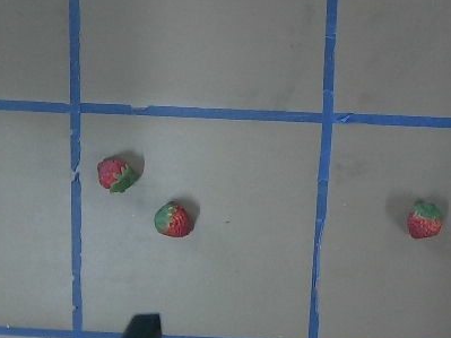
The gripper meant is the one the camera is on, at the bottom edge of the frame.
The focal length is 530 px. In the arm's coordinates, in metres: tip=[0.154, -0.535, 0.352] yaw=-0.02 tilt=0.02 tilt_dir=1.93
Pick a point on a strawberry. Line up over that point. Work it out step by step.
Strawberry: at (426, 217)
Spot straight below the gripper: (298, 164)
Offset right in the image ≈ 0.119 m
Offset up in the image ≈ -0.051 m
Image right, in the arm's axes = (cos(yaw), sin(yaw)) = (cos(-0.02), sin(-0.02)) = (1.000, -0.020)
Image up, in the arm's axes = (-sin(yaw), cos(yaw)) = (0.020, 1.000)
Move = offset right * image right + offset up * image up = 0.119 * (1.000, -0.020) + (-0.051) * (0.020, 1.000) = (0.118, -0.053) m
New position = tip + move = (0.154, -0.535) + (0.118, -0.053) = (0.272, -0.588) m
Length of the move = sqrt(0.118^2 + (-0.053)^2) = 0.129 m
Lined up already (within 0.02 m)? 0.129 >= 0.02, so no
